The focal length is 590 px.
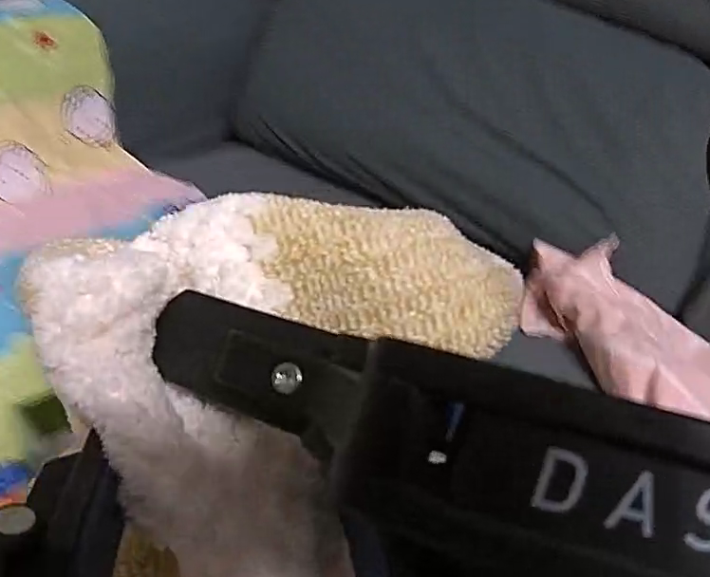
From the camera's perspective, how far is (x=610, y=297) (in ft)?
1.844

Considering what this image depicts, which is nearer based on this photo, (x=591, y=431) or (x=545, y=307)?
(x=591, y=431)

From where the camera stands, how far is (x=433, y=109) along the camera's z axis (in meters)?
0.703

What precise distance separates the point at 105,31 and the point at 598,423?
2.515ft

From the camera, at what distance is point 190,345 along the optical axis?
0.282 feet

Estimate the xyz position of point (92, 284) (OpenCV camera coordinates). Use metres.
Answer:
(-0.046, -0.001, 0.096)

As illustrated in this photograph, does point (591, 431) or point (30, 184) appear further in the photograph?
point (30, 184)

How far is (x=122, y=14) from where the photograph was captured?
2.230 feet

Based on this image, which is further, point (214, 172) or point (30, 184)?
point (214, 172)

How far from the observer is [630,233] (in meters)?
0.637

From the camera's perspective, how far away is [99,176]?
2.070 ft

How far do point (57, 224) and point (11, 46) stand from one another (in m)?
0.232

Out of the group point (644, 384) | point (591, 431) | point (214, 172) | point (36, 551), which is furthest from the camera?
point (214, 172)

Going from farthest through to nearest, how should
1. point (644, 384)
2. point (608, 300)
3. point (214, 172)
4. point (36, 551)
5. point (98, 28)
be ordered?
1. point (214, 172)
2. point (98, 28)
3. point (608, 300)
4. point (644, 384)
5. point (36, 551)

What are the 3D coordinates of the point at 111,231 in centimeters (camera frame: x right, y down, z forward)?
(-23.7, -5.6, 53.3)

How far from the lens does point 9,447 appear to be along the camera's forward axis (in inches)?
11.95

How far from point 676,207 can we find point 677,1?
1.019 ft

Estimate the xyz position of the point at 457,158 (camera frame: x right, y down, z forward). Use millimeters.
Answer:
(127, -155, 689)

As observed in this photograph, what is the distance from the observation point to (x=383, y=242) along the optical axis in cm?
12.2

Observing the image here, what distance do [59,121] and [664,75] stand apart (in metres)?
0.760

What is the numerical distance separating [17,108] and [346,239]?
598mm

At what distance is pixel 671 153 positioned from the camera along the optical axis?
630mm

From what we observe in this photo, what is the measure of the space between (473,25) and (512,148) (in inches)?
7.27
